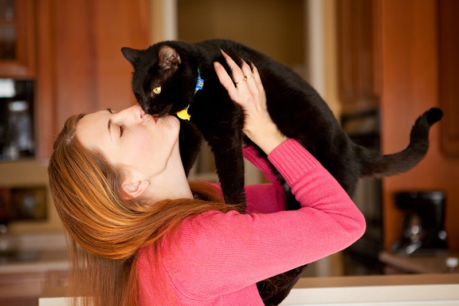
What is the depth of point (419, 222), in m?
2.37
